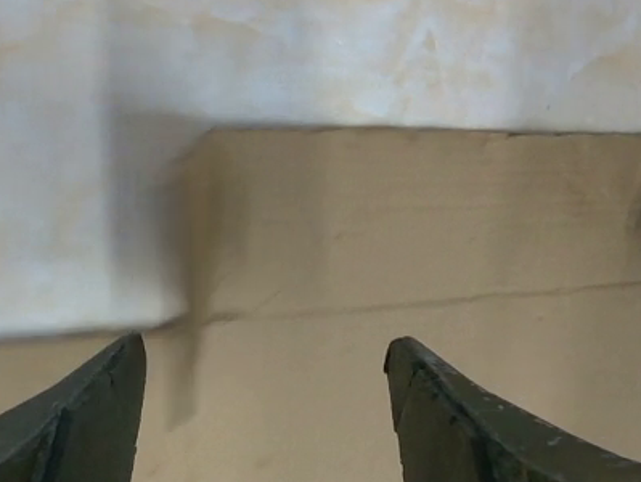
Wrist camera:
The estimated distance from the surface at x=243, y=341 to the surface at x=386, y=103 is 0.086 m.
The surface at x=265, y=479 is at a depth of 0.216 m.
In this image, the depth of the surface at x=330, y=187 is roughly 0.195 m.
